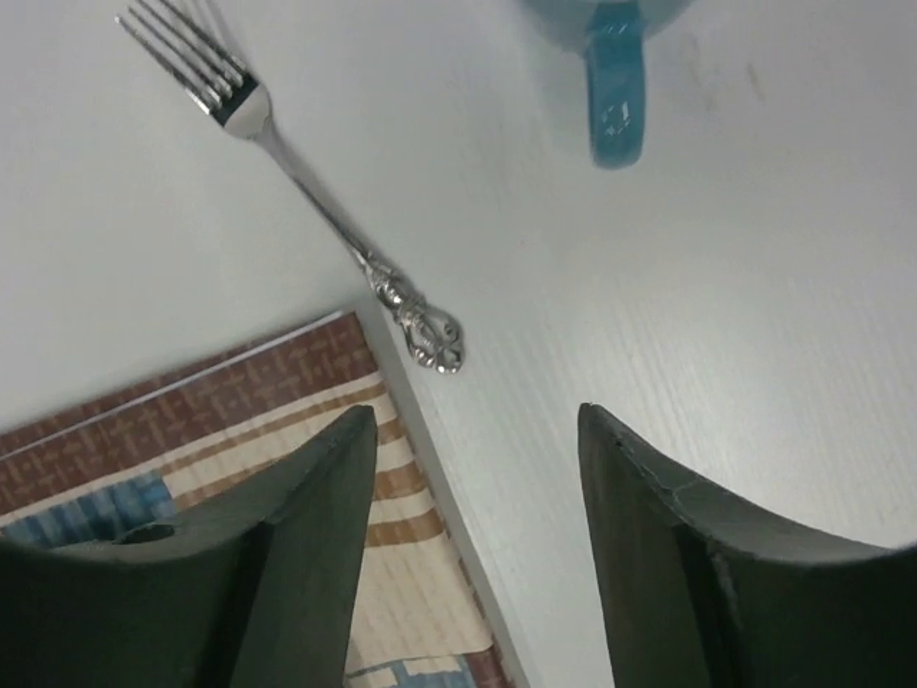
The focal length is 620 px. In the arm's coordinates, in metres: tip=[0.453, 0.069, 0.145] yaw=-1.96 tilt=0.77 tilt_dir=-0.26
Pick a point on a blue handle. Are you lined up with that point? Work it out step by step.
Blue handle: at (616, 46)
Going straight down, the gripper lands at: (514, 347)
Offset right in the picture ≈ 0.034 m
Offset up in the picture ≈ 0.098 m
Picture right, in the arm's axes = (cos(yaw), sin(yaw)) = (cos(-1.96), sin(-1.96)) = (-0.379, -0.925)
Picture up, in the arm's axes = (-sin(yaw), cos(yaw)) = (0.925, -0.379)
Move = offset right × picture right + offset up × picture up = 0.034 × (-0.379, -0.925) + 0.098 × (0.925, -0.379) = (0.078, -0.069) m
Goal = tip + move = (0.453, 0.069) + (0.078, -0.069) = (0.531, 0.000) m
Length of the move = √(0.078² + (-0.069)²) = 0.104 m
Lined up (within 0.02 m)? 0.104 ≥ 0.02, so no
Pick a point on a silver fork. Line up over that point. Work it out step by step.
Silver fork: at (208, 70)
Going straight down, the gripper lands at: (514, 347)
Offset right in the picture ≈ -0.138 m
Offset up in the picture ≈ 0.124 m
Picture right, in the arm's axes = (cos(yaw), sin(yaw)) = (cos(-1.96), sin(-1.96)) = (-0.379, -0.925)
Picture up, in the arm's axes = (-sin(yaw), cos(yaw)) = (0.925, -0.379)
Move = offset right × picture right + offset up × picture up = -0.138 × (-0.379, -0.925) + 0.124 × (0.925, -0.379) = (0.167, 0.081) m
Goal = tip + move = (0.453, 0.069) + (0.167, 0.081) = (0.620, 0.150) m
Length of the move = √(0.167² + 0.081²) = 0.186 m
Already lined up (within 0.02 m)? 0.186 ≥ 0.02, so no
